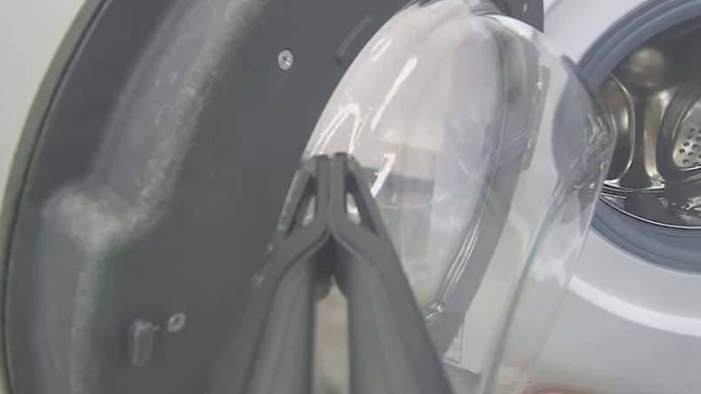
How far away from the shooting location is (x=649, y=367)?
59.0 cm

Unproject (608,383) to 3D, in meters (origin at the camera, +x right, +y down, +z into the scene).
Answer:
(0.356, 0.258, 0.627)

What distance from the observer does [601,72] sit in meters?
0.46

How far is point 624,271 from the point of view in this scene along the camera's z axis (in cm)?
55.7

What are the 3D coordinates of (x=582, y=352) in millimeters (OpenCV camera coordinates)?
(317, 211, 618)

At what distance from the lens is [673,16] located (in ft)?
1.34

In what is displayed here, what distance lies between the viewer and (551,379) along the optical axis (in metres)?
0.66

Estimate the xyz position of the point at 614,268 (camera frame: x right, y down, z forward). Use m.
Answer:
(0.335, 0.091, 0.561)

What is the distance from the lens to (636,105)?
77.9 centimetres

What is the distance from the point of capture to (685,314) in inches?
21.74

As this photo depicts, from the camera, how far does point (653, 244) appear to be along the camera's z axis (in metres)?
0.53

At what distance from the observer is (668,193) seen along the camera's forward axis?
31.91 inches
